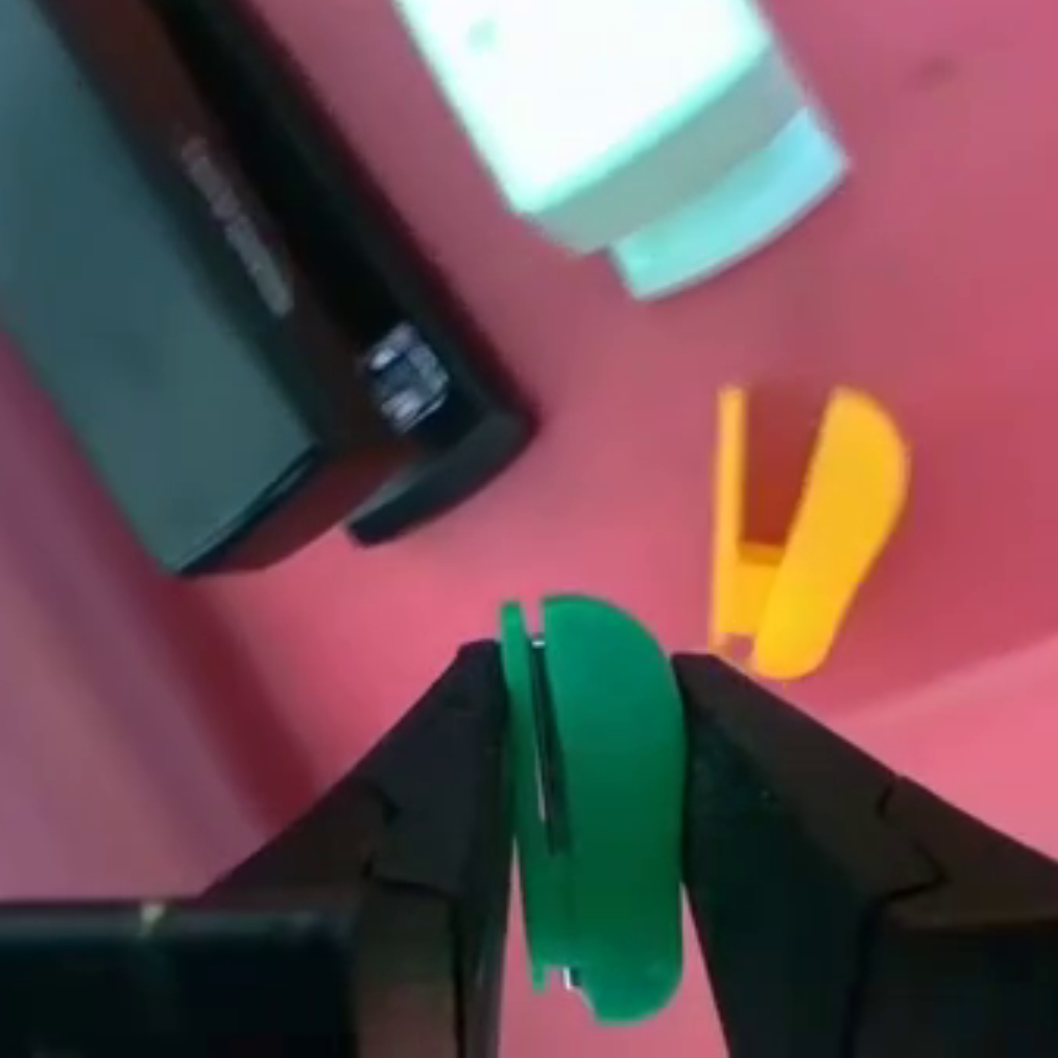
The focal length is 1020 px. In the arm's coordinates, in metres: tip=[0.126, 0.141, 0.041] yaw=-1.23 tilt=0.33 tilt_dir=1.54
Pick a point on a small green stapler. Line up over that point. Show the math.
Small green stapler: at (596, 809)
Going straight down, the gripper lands at: (660, 553)
Gap right in the picture ≈ 0.007 m, ignoring height (the point only appears left of the landing spot because of the viewpoint)
Gap up in the picture ≈ -0.002 m
Picture right, in the arm's axes = (cos(yaw), sin(yaw)) = (cos(-1.23), sin(-1.23)) = (0.334, -0.942)
Picture up, in the arm's axes = (-sin(yaw), cos(yaw)) = (0.942, 0.334)
Move = gap right × picture right + gap up × picture up = 0.007 × (0.334, -0.942) + (-0.002) × (0.942, 0.334) = (0.000, -0.007) m
New position = tip + move = (0.126, 0.141) + (0.000, -0.007) = (0.126, 0.134) m
Length of the move = √(0.000² + (-0.007)²) = 0.007 m
Already lined up (within 0.02 m)? 0.007 < 0.02, so yes
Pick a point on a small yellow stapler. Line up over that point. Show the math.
Small yellow stapler: at (802, 527)
Going straight down, the gripper lands at: (660, 553)
Gap right in the picture ≈ 0.021 m
Gap up in the picture ≈ 0.009 m
Picture right, in the arm's axes = (cos(yaw), sin(yaw)) = (cos(-1.23), sin(-1.23)) = (0.334, -0.942)
Picture up, in the arm's axes = (-sin(yaw), cos(yaw)) = (0.942, 0.334)
Move = gap right × picture right + gap up × picture up = 0.021 × (0.334, -0.942) + 0.009 × (0.942, 0.334) = (0.015, -0.017) m
New position = tip + move = (0.126, 0.141) + (0.015, -0.017) = (0.141, 0.124) m
Length of the move = √(0.015² + (-0.017)²) = 0.023 m
Already lined up (within 0.02 m)? 0.023 ≥ 0.02, so no
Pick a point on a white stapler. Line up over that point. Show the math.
White stapler: at (624, 73)
Going straight down, the gripper lands at: (660, 553)
Gap right in the picture ≈ 0.004 m
Gap up in the picture ≈ 0.061 m
Picture right, in the arm's axes = (cos(yaw), sin(yaw)) = (cos(-1.23), sin(-1.23)) = (0.334, -0.942)
Picture up, in the arm's axes = (-sin(yaw), cos(yaw)) = (0.942, 0.334)
Move = gap right × picture right + gap up × picture up = 0.004 × (0.334, -0.942) + 0.061 × (0.942, 0.334) = (0.059, 0.017) m
New position = tip + move = (0.126, 0.141) + (0.059, 0.017) = (0.185, 0.158) m
Length of the move = √(0.059² + 0.017²) = 0.061 m
Already lined up (within 0.02 m)? 0.061 ≥ 0.02, so no
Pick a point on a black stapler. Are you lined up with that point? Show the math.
Black stapler: at (158, 277)
Going straight down, the gripper lands at: (660, 553)
Gap right in the picture ≈ -0.049 m
Gap up in the picture ≈ 0.043 m
Picture right, in the arm's axes = (cos(yaw), sin(yaw)) = (cos(-1.23), sin(-1.23)) = (0.334, -0.942)
Picture up, in the arm's axes = (-sin(yaw), cos(yaw)) = (0.942, 0.334)
Move = gap right × picture right + gap up × picture up = -0.049 × (0.334, -0.942) + 0.043 × (0.942, 0.334) = (0.024, 0.061) m
New position = tip + move = (0.126, 0.141) + (0.024, 0.061) = (0.150, 0.202) m
Length of the move = √(0.024² + 0.061²) = 0.066 m
Lined up (within 0.02 m)? 0.066 ≥ 0.02, so no
